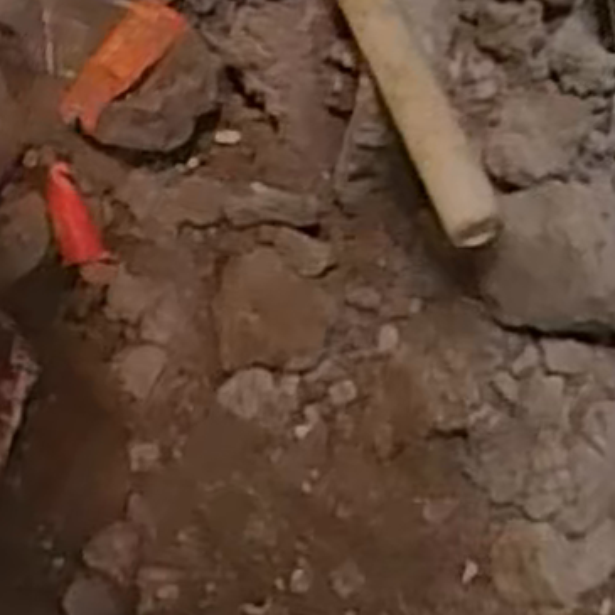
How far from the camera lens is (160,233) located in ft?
2.155

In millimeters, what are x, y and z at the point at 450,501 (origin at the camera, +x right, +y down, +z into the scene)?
(63, 85, 595)

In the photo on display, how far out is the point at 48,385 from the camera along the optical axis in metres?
0.617

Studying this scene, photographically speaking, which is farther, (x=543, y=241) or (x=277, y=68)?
(x=277, y=68)

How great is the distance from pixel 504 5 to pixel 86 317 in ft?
0.832

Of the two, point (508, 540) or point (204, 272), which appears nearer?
point (508, 540)

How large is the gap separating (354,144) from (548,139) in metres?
0.089

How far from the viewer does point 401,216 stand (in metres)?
0.633

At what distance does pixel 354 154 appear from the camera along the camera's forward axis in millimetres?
616

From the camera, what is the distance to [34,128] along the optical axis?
659mm

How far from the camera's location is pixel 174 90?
62.6 centimetres

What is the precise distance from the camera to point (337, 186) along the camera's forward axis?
0.633 m

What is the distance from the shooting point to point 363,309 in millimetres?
630

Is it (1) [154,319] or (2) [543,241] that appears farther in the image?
(1) [154,319]

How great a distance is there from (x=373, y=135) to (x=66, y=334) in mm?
177

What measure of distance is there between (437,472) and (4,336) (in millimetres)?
211

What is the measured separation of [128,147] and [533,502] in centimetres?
26.0

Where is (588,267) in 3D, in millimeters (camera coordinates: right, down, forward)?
(120, -18, 562)

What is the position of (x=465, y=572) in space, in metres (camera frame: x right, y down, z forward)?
(0.069, 0.114, 0.588)

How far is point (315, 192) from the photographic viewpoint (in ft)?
2.093

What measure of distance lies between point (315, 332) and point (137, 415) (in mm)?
92
